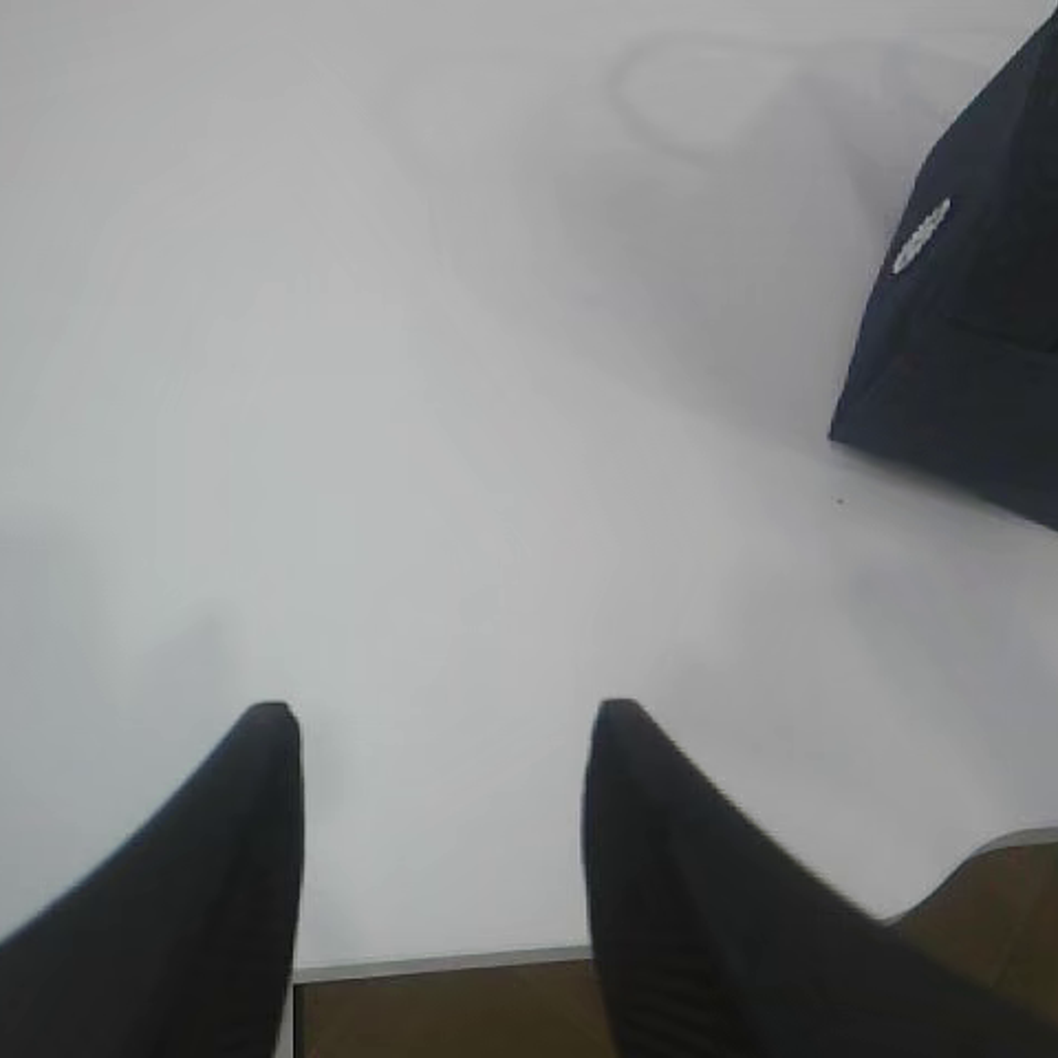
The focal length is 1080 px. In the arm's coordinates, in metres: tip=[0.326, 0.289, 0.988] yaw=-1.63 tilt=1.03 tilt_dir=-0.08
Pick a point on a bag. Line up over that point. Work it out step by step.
Bag: at (990, 364)
Where the gripper would land: below the picture
Offset right in the picture ~ 0.202 m
Offset up in the picture ~ 0.230 m
Picture right, in the arm's axes = (cos(yaw), sin(yaw)) = (cos(-1.63), sin(-1.63)) = (-0.059, -0.998)
Picture up, in the arm's axes = (-sin(yaw), cos(yaw)) = (0.998, -0.059)
Move = offset right * picture right + offset up * picture up = 0.202 * (-0.059, -0.998) + 0.230 * (0.998, -0.059) = (0.218, -0.215) m
Target = tip + move = (0.326, 0.289) + (0.218, -0.215) = (0.544, 0.074) m
Distance to move = sqrt(0.218**2 + (-0.215)**2) = 0.306 m
Lined up before moving (within 0.02 m)? 0.306 >= 0.02, so no
